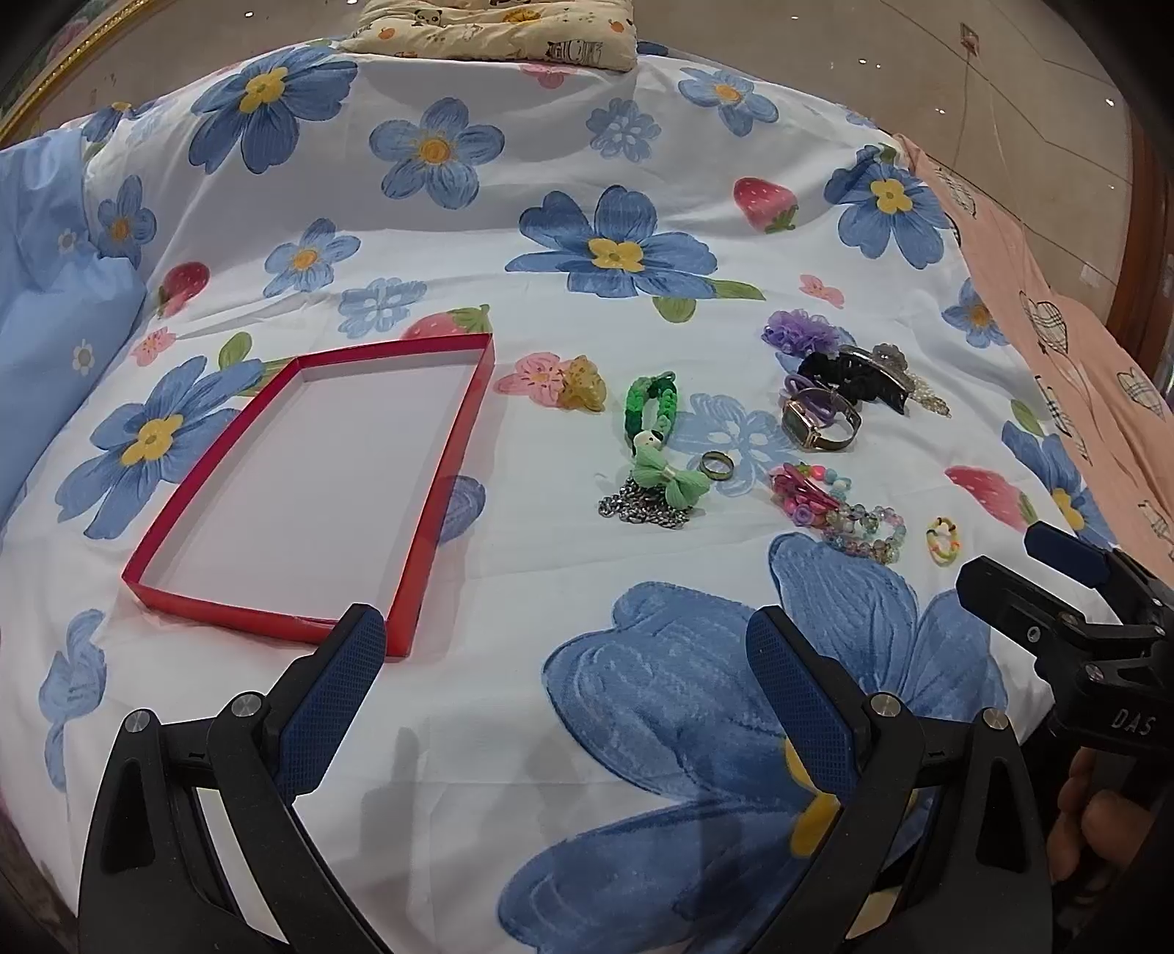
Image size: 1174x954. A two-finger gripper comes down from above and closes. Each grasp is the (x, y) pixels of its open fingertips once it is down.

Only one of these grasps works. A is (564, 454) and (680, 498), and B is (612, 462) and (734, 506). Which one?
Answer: B

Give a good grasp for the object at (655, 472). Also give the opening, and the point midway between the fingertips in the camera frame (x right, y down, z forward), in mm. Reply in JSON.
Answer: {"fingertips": [[611, 461], [732, 513]], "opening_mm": 80, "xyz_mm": [59, 2, 256]}

